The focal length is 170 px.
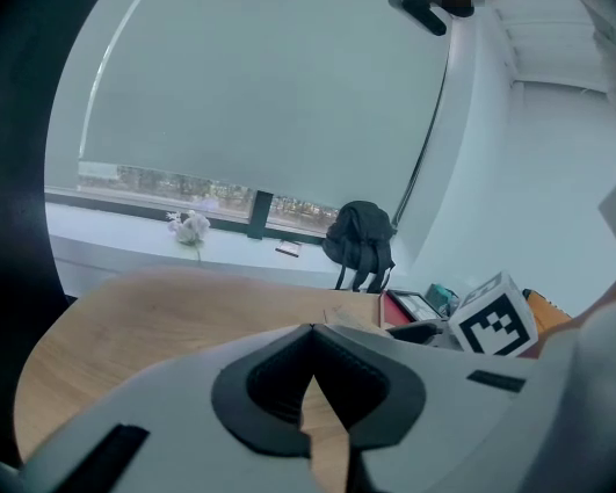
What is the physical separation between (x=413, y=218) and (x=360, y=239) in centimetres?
50.3

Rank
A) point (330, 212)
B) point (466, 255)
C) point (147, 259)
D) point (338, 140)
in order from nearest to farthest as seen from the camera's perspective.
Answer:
point (147, 259) → point (338, 140) → point (330, 212) → point (466, 255)

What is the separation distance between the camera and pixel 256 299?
364 mm

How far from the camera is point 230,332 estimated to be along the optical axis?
26.8cm

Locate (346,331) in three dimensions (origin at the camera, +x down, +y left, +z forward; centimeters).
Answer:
(4.9, -2.2, 9.4)

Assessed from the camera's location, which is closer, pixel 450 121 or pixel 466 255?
pixel 450 121

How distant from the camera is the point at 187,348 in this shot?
209 mm

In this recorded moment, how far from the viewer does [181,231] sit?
22.18 inches

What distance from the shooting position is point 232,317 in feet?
0.983

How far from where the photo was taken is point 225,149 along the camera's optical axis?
579mm

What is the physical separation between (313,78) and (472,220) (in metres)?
1.552

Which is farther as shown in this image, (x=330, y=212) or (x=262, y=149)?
(x=330, y=212)

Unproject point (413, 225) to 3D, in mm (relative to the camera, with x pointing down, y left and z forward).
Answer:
(-133, -684, 1024)

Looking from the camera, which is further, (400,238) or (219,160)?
(400,238)

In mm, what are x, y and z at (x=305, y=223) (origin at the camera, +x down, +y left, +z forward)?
(-137, 14, 1018)

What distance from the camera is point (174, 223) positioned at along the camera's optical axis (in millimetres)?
565

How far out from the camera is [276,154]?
66.2 centimetres

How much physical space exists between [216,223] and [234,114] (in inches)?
18.53

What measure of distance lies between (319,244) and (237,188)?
0.538 metres

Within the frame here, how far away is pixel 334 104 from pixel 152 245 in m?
0.914

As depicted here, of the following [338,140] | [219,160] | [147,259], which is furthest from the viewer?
[338,140]

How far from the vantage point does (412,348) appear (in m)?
0.069

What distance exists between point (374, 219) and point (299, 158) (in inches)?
18.48
